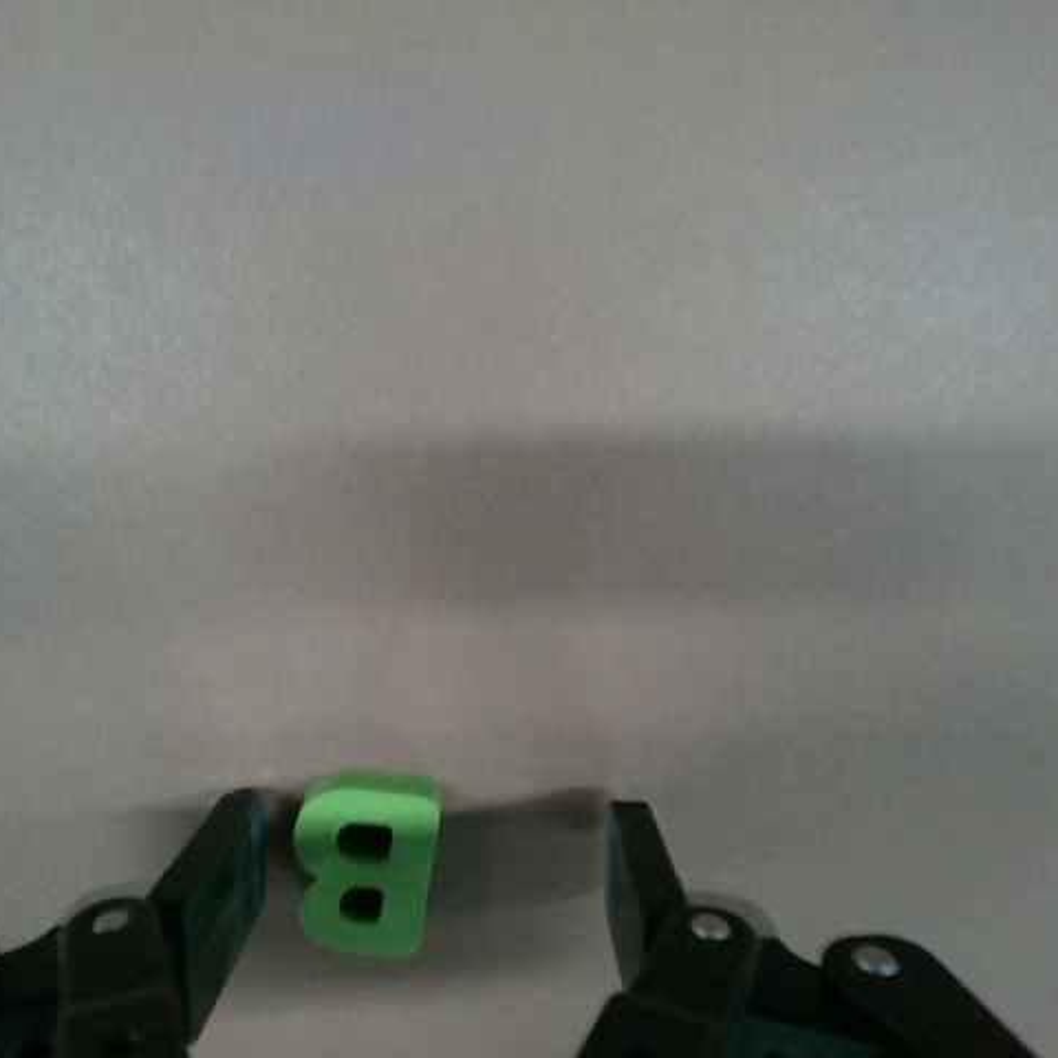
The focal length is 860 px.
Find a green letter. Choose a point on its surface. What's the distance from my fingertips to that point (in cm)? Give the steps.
Where the fingertips would meet: at (433, 861), depth ~ 16.4 cm
Green letter: at (364, 827), depth ~ 15.5 cm
Forward = object depth - fingertip depth = 15.5 - 16.4 = -0.9 cm
Right of the fingertips ~ -1.2 cm
Down from the fingertips ~ -1.0 cm
Distance = sqrt(forward**2 + right**2 + down**2) = sqrt((-0.9)**2 + (-1.2)**2 + (-1.0)**2) = 1.8 cm
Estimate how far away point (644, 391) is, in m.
0.148
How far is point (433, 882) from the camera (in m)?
0.159
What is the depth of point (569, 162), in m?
0.141
